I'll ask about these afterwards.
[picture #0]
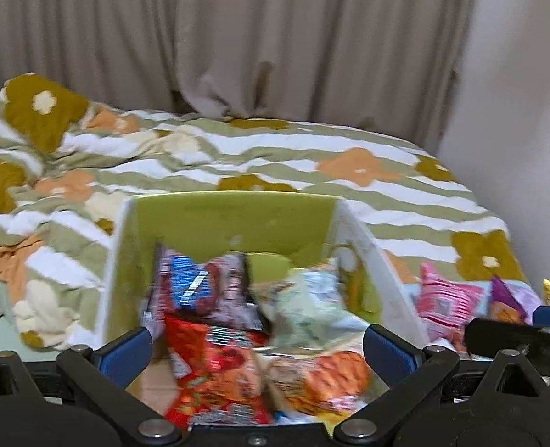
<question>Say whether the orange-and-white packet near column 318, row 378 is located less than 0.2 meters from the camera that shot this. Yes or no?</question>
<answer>No</answer>
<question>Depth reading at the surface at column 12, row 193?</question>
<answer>0.686 meters</answer>
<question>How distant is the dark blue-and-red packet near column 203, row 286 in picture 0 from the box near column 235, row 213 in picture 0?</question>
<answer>0.098 meters</answer>
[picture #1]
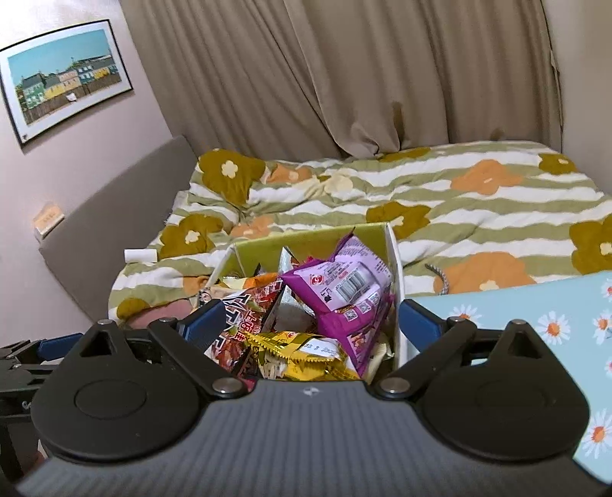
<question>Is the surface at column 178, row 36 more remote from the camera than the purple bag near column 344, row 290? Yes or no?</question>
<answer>Yes</answer>
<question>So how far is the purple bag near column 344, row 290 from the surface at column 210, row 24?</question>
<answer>1.520 meters</answer>
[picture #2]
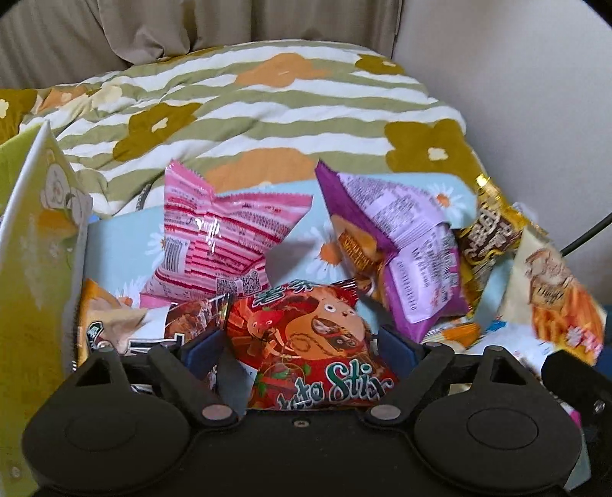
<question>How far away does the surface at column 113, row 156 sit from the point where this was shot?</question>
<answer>0.550 meters</answer>
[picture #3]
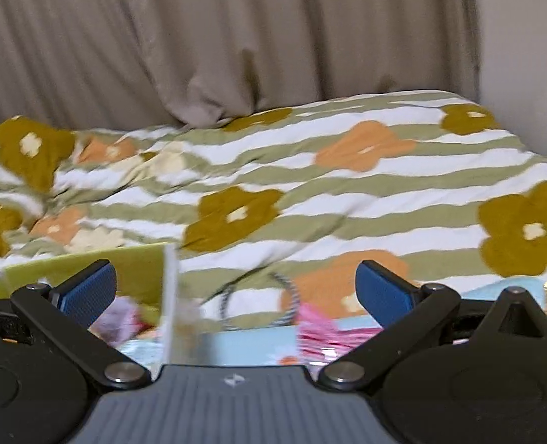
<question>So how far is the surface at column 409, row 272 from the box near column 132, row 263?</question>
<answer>0.504 meters</answer>
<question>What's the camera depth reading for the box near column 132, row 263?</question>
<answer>0.390 meters</answer>
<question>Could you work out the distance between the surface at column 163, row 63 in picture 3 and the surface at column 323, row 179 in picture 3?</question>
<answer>0.702 meters</answer>
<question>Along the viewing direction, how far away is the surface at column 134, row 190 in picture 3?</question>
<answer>1.025 meters</answer>
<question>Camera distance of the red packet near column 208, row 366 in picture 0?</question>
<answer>0.247 meters</answer>
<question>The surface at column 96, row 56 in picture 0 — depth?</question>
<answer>1.136 meters</answer>
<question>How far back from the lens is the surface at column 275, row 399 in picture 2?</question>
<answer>0.104 meters</answer>
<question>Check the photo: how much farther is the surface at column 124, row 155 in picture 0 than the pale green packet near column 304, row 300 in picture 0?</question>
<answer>0.625 meters</answer>
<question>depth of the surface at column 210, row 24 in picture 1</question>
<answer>1.091 meters</answer>
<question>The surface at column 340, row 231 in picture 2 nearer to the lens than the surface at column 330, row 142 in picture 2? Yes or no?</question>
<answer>Yes</answer>
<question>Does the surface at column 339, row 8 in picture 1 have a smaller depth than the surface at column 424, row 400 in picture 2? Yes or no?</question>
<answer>No</answer>
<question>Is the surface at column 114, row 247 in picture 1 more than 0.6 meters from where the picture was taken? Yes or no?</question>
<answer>Yes</answer>
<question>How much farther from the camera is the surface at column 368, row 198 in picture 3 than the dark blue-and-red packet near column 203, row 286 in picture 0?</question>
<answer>0.542 meters</answer>
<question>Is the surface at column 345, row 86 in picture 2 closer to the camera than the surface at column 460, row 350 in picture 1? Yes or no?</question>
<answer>No</answer>
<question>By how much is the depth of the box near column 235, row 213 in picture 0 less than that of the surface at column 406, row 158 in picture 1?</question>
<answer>0.708 meters</answer>
